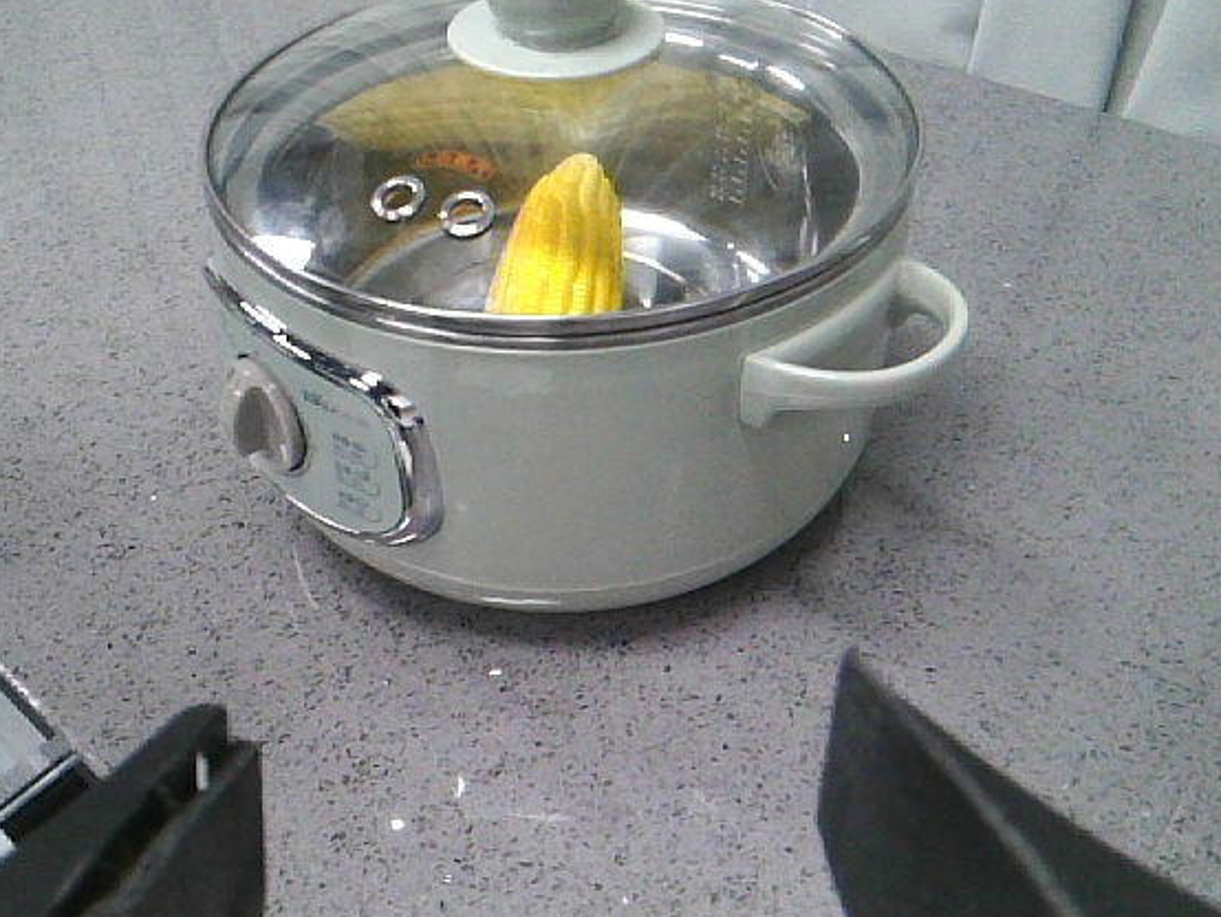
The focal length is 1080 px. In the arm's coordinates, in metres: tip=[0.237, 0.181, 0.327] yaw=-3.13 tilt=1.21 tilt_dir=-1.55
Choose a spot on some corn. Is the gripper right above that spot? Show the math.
Corn: at (558, 239)
Spot straight below the gripper: below the image
Error right in the image ≈ 0.008 m
Error up in the image ≈ 0.300 m
Image right, in the arm's axes = (cos(yaw), sin(yaw)) = (cos(-3.13), sin(-3.13)) = (-1.000, -0.012)
Image up, in the arm's axes = (-sin(yaw), cos(yaw)) = (0.012, -1.000)
Move = error right × image right + error up × image up = 0.008 × (-1.000, -0.012) + 0.300 × (0.012, -1.000) = (-0.004, -0.300) m
New position = tip + move = (0.237, 0.181) + (-0.004, -0.300) = (0.233, -0.119) m
Distance to move = √((-0.004)² + (-0.300)²) = 0.300 m
Lined up (within 0.02 m)? 0.300 ≥ 0.02, so no
